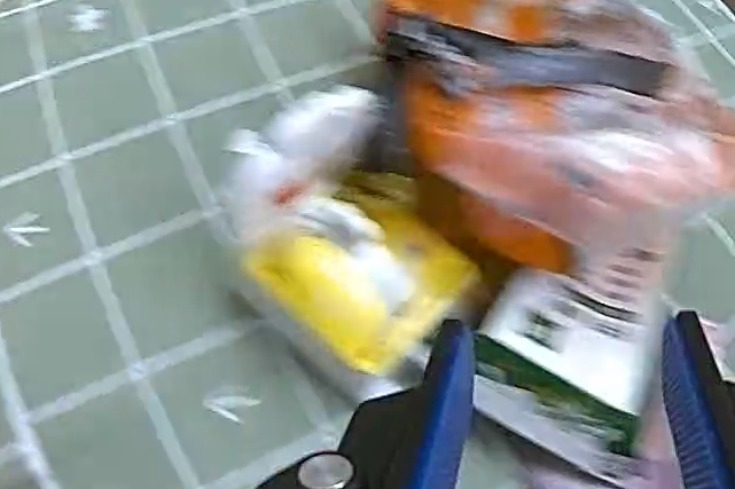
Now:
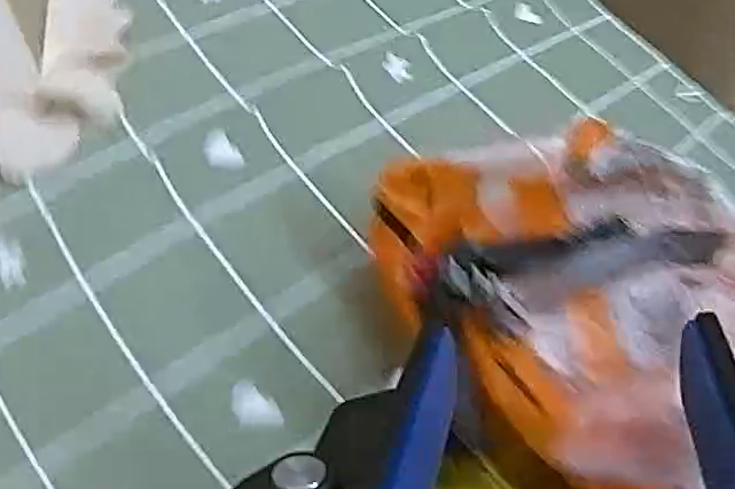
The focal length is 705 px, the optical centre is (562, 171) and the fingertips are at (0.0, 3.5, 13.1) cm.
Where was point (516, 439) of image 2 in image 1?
[443, 193]
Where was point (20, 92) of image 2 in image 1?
out of view
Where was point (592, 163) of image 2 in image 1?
[573, 4]
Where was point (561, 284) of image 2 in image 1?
[513, 76]
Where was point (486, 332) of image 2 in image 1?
[436, 89]
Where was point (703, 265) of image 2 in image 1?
[648, 96]
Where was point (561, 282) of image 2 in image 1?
[512, 74]
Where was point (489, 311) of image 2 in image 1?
[442, 72]
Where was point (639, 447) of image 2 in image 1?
[546, 203]
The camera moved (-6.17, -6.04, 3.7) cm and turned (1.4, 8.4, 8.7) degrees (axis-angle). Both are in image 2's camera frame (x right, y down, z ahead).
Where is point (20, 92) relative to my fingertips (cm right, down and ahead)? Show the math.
Same point in image 1: out of view, so can't triangulate
Depth by eye: about 22.7 cm
Right of the camera: about -22.5 cm
Down from the camera: about -3.3 cm
From the fingertips = (right, down, depth) - fingertips = (-22.5, -3.3, 22.7) - (0.0, 3.5, 13.1) = (-22.5, -6.8, 9.6) cm
Between the fingers? no
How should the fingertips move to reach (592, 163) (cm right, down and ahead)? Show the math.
Same point in image 1: (573, 4)
Lens distortion: small
With the camera's turn undone = (573, 4) rotated by (-1.4, -8.4, -8.7) degrees = (445, 28)
Parallax in x = 445 - 592 = -147 px
Pixels from centre = 445 - 562 = -117 px
Depth = (focal length * move right - pixels from centre * move ahead) / parallax = (705 * (-6.17) - (-117) * 3.7) / (-147) = (-4349.85 - (-432.9)) / (-147) = -3916.95 / (-147) = 26.6 cm
Right of the camera = (x - centre x) * depth / focal length = (592 - 562) * 26.6 / 705 = 1.1 cm
Down from the camera = (y - centre y) * depth / focal length = (163 - 171) * 26.6 / 705 = -0.3 cm
From the fingertips = (right, down, depth) - fingertips = (1.1, -0.3, 26.6) - (0.0, 3.5, 13.1) = (1.1, -3.8, 13.5) cm
Between the fingers? no
